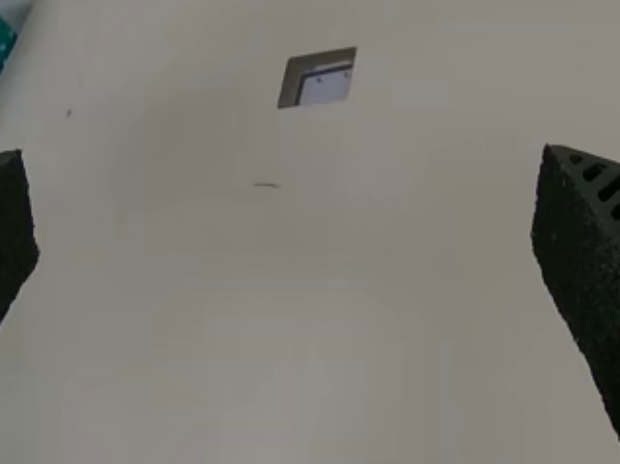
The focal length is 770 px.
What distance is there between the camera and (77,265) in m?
0.62

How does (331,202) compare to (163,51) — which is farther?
(163,51)

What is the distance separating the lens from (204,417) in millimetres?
503

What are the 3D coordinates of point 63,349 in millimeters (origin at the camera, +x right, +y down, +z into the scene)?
(-184, 87, 585)

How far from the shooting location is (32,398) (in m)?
0.57

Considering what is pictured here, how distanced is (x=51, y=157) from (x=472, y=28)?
39.2 cm

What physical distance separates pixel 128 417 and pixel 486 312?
25.1 centimetres

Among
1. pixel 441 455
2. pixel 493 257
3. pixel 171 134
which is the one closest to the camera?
pixel 441 455

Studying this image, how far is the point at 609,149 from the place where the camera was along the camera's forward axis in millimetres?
461

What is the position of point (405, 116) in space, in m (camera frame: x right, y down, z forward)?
(0.068, -0.082, 0.541)

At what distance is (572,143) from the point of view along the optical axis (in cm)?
47.3

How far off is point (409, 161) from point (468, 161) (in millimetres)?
42

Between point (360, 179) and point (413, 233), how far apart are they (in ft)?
0.20

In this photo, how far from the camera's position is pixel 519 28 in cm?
53.1

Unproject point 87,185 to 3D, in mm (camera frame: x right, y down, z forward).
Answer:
(-190, -41, 661)

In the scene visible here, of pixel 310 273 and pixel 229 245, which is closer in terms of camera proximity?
pixel 310 273

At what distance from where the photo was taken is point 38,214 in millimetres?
675

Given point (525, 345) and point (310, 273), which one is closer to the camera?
point (525, 345)

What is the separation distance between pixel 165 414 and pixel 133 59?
0.35 metres

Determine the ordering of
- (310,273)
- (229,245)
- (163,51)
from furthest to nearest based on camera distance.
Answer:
(163,51), (229,245), (310,273)

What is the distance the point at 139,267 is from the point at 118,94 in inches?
7.64

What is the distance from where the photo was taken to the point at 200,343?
1.743 feet

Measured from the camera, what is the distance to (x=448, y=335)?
45.3cm
